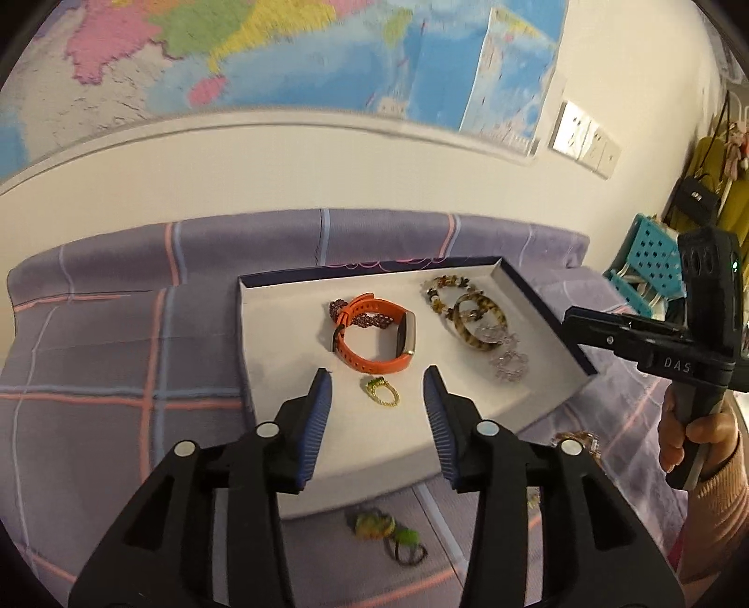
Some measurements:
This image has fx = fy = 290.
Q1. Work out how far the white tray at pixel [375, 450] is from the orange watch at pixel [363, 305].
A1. approx. 118 mm

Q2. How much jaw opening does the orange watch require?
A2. approx. 64 mm

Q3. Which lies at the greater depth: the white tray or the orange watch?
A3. the orange watch

